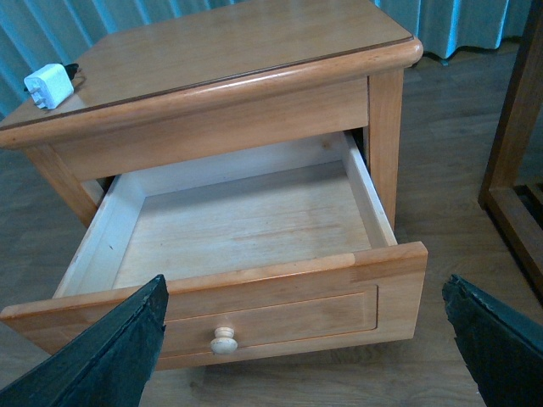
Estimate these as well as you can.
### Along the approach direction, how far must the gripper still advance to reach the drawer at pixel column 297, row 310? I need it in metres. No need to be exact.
~0.14 metres

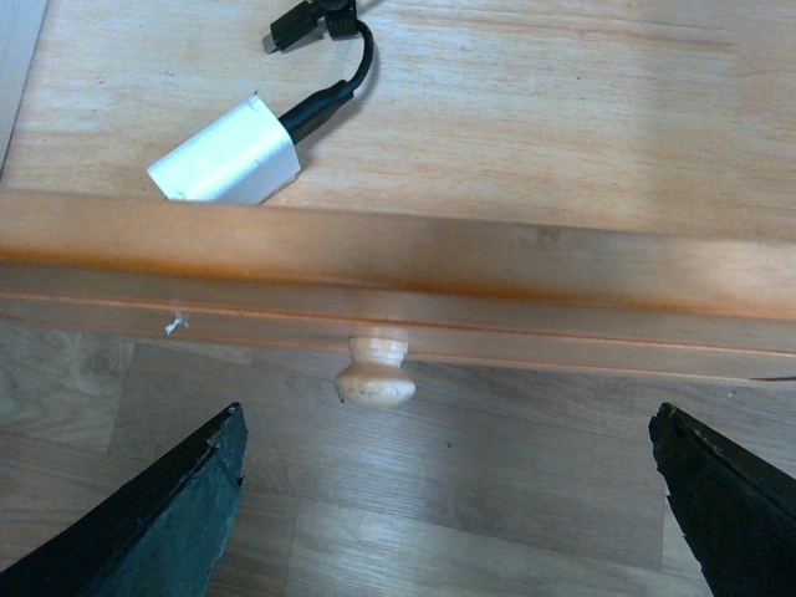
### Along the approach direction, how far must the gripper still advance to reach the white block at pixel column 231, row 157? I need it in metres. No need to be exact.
~0.09 metres

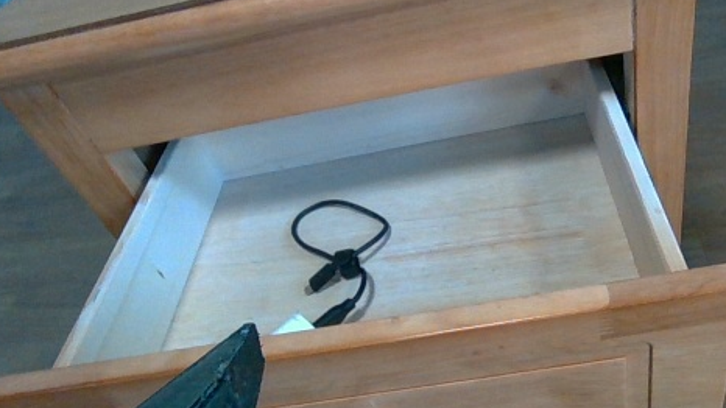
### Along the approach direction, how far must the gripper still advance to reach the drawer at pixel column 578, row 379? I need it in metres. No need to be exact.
~0.14 metres

